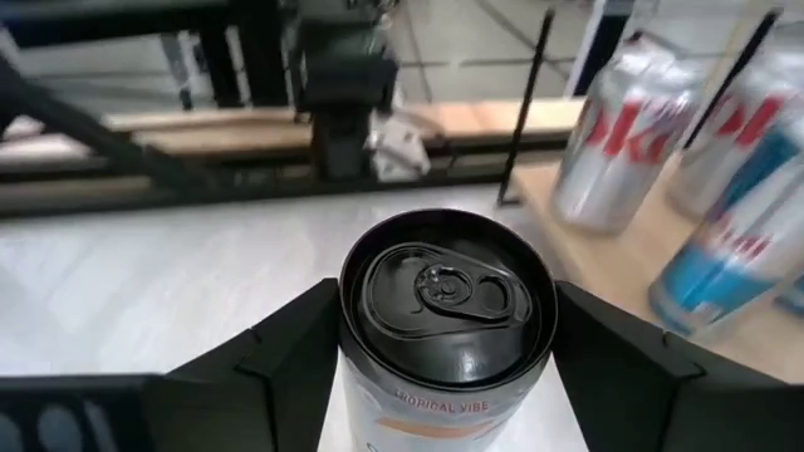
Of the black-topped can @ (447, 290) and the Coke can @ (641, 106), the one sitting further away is the Coke can.
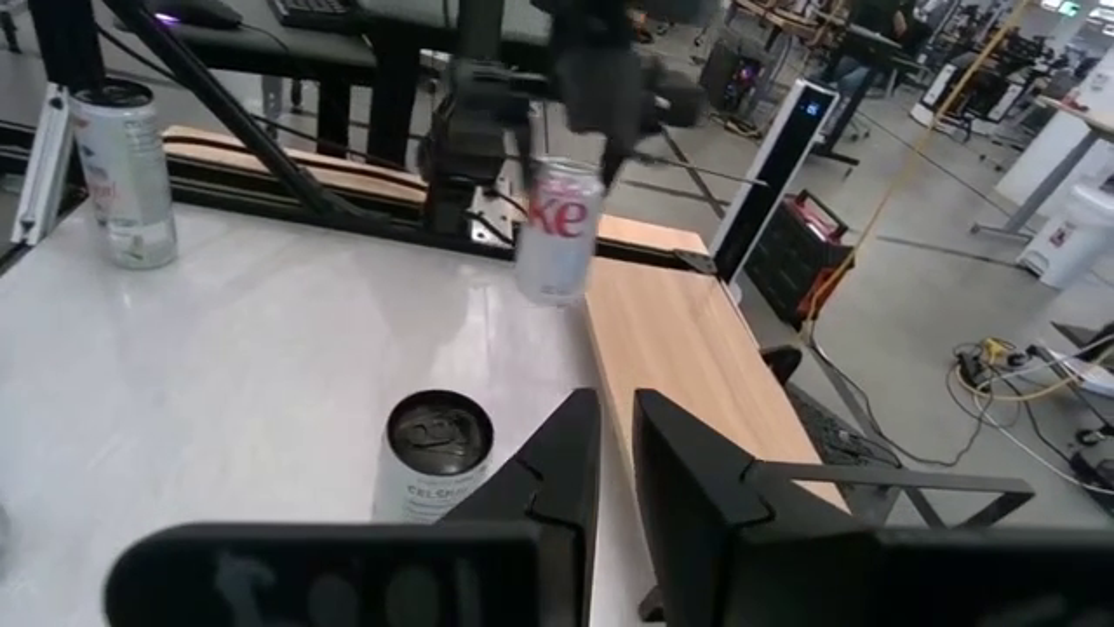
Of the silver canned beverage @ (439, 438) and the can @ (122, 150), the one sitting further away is the can.
